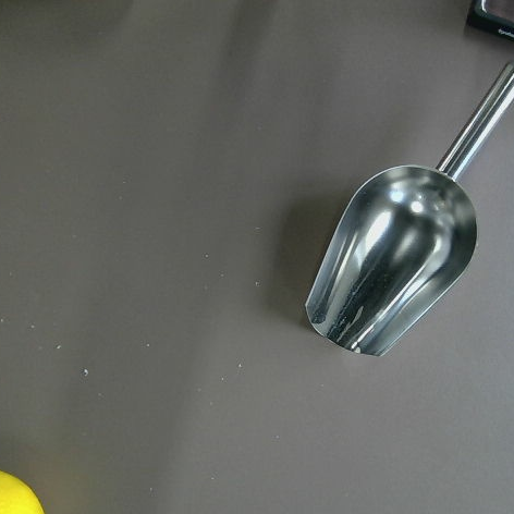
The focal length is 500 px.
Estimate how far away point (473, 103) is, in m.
0.405
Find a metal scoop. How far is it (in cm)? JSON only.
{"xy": [403, 244], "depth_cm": 37.3}
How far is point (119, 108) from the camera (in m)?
0.381
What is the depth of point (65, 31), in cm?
38.0
